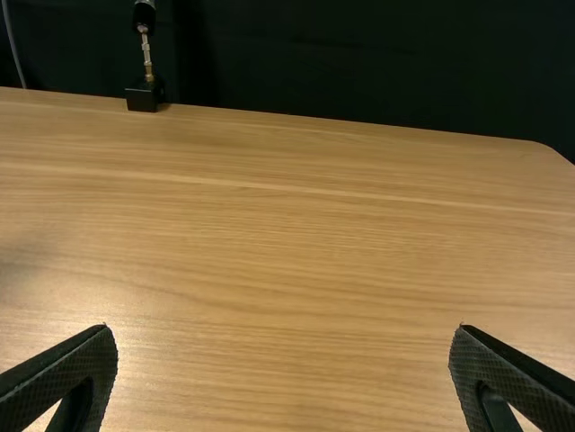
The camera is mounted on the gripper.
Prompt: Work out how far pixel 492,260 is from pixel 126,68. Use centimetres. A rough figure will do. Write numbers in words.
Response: Seventy-two centimetres

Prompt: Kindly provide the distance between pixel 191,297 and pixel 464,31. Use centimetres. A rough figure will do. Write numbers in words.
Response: Sixty-five centimetres

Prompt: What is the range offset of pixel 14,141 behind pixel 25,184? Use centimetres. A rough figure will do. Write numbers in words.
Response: Seven centimetres

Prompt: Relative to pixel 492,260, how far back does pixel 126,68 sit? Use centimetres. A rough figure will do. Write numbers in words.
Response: Thirty-five centimetres

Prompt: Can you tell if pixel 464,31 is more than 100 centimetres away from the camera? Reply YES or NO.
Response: NO

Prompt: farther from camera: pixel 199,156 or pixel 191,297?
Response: Pixel 199,156

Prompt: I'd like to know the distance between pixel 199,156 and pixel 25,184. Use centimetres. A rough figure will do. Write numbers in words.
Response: Twenty centimetres

